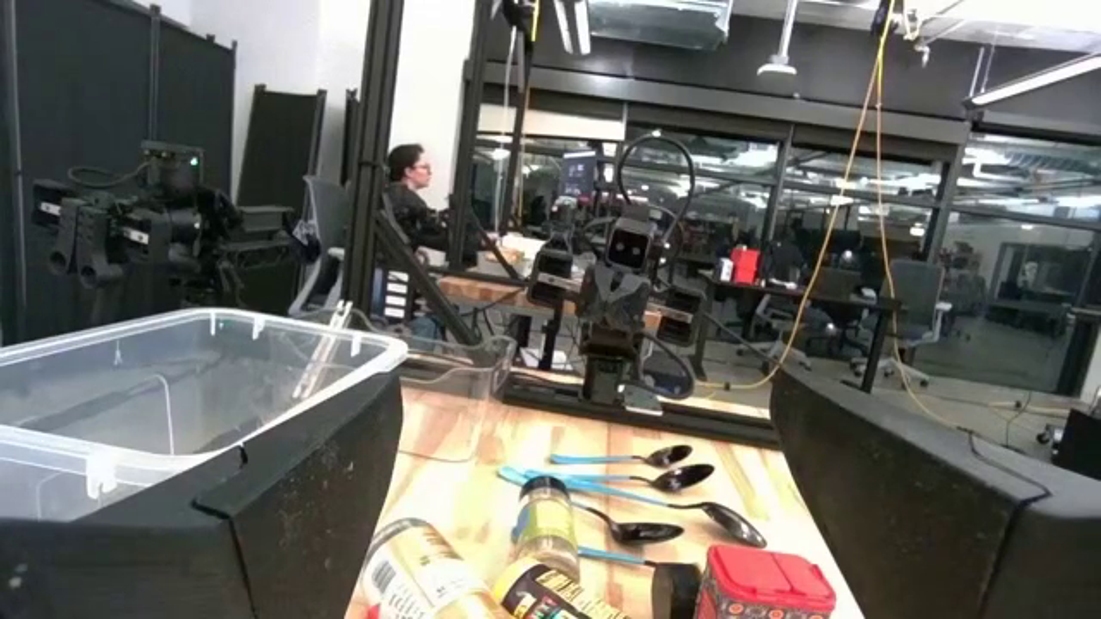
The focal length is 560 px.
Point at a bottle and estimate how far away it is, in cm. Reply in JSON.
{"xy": [544, 539], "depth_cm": 40.3}
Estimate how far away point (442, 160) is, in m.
2.976
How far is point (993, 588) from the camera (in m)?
0.061
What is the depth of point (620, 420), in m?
0.775
